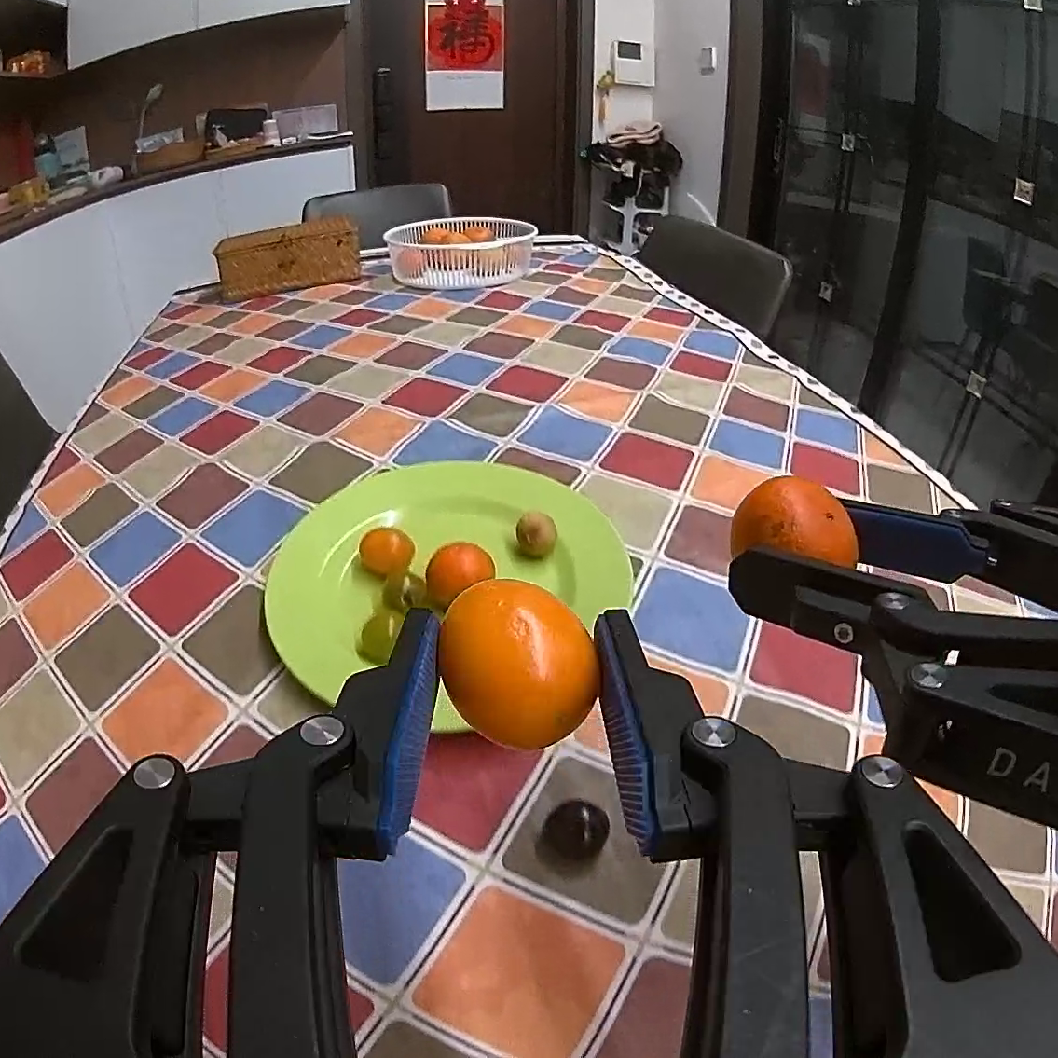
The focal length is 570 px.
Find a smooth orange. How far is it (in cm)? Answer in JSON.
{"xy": [458, 563], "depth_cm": 31.0}
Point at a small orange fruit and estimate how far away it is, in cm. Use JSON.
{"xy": [520, 668], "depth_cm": 10.1}
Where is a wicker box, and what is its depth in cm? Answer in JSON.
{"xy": [318, 252], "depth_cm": 86.5}
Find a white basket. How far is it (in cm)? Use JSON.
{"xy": [478, 265], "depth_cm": 86.4}
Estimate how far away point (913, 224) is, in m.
1.098
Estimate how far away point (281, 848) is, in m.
0.055
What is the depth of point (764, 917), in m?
0.044
